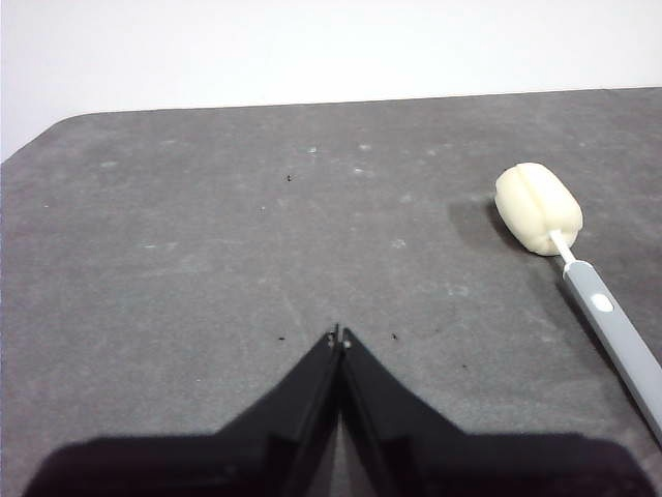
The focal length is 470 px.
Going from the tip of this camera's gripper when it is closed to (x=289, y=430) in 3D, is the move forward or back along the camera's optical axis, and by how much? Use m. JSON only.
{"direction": "back", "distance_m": 0.053}

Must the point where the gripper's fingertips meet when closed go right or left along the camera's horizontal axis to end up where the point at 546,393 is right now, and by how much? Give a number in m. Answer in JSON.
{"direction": "right", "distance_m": 0.114}

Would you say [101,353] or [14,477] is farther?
[101,353]

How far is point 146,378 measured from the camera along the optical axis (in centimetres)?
27.4

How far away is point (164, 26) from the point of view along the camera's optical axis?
0.641 meters

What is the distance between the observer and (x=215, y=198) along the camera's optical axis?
46.4 centimetres

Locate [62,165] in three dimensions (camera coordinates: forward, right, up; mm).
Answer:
(543, -317, 97)

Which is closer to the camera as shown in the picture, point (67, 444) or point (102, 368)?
point (67, 444)

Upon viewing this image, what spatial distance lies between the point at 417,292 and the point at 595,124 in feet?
1.425

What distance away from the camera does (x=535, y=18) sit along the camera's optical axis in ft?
2.184

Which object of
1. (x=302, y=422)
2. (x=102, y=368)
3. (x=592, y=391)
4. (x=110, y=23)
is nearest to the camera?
(x=302, y=422)

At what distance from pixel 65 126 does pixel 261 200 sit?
1.277ft

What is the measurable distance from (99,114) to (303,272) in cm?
52.4

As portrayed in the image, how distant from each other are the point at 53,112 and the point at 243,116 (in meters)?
0.282

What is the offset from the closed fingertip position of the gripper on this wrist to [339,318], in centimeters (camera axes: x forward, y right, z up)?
(18.0, 0.1, -1.9)

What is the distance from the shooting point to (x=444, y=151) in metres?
0.552

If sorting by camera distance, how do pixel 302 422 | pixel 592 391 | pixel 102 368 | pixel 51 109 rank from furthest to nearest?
pixel 51 109 > pixel 102 368 > pixel 592 391 > pixel 302 422

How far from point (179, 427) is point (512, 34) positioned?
2.214 ft

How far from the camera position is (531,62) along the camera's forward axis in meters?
0.701

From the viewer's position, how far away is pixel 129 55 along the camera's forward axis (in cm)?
65.8

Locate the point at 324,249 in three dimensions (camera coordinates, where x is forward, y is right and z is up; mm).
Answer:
(384, -12, 0)

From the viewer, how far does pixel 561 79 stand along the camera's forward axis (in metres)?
0.719

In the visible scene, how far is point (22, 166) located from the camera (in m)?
0.542

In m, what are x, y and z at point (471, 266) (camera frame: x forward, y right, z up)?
(0.359, 0.101, -0.013)

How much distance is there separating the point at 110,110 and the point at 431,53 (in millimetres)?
479

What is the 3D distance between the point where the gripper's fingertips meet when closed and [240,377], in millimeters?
158

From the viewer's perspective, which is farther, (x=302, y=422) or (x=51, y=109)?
(x=51, y=109)
